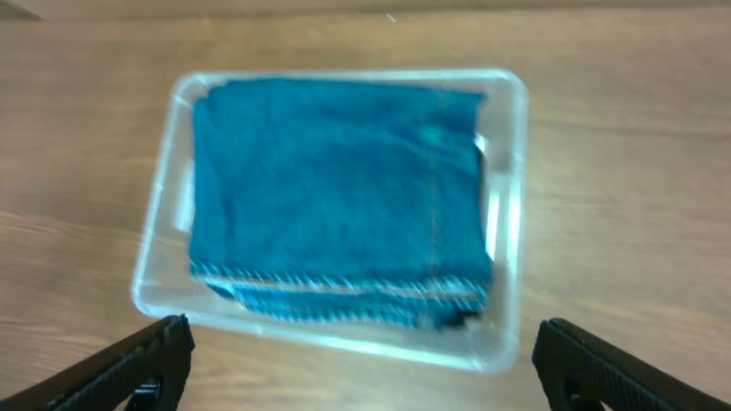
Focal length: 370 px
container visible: true
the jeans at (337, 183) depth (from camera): 37.8 centimetres
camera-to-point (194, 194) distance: 39.8 centimetres
